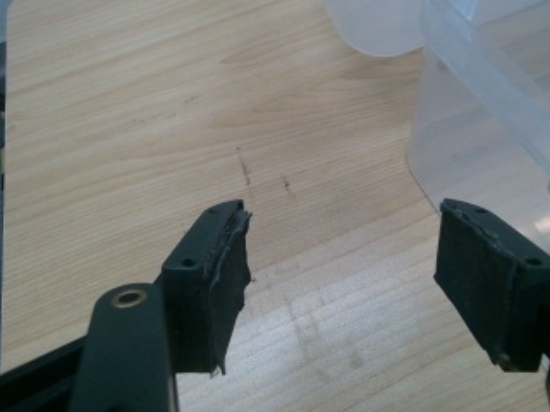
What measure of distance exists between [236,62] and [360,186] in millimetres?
135

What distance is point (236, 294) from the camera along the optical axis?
0.09 metres

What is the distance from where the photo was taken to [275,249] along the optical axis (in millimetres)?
201

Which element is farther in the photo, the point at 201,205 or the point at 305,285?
the point at 201,205

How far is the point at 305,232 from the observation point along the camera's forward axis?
202 mm

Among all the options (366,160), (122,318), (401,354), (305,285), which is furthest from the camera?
(366,160)

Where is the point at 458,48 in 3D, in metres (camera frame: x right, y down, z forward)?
(0.061, -0.052, 0.118)

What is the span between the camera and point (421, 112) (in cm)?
17.1

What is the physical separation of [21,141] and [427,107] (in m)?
0.27

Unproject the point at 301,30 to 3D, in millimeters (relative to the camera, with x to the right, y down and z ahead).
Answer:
(20, -131, 276)

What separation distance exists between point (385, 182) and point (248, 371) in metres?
0.12

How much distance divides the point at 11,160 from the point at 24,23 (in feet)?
0.50

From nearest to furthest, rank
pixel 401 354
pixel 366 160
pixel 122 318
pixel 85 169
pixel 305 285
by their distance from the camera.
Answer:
pixel 122 318 → pixel 401 354 → pixel 305 285 → pixel 366 160 → pixel 85 169

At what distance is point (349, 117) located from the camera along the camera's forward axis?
23.2 centimetres

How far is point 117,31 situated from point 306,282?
0.26 metres

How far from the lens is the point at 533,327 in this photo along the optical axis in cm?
7.0

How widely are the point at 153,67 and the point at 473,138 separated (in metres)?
0.23

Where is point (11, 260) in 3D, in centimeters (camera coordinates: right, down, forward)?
(-15.3, 3.2, 22.9)

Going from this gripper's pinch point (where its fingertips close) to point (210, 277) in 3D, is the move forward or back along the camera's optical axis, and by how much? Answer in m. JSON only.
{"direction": "back", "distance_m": 0.038}

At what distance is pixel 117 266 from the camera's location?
21.4 centimetres

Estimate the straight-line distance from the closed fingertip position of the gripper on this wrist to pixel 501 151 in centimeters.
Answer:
8.0

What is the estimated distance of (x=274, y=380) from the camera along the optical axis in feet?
0.56

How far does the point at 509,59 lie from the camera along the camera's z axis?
0.347 feet

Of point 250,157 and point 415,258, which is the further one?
point 250,157

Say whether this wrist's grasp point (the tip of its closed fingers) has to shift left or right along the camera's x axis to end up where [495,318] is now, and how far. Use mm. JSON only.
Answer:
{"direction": "right", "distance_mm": 28}

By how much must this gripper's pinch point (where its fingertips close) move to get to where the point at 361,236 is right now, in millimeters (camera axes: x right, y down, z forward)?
(28, 9, 83)

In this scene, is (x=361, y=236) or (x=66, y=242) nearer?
(x=361, y=236)
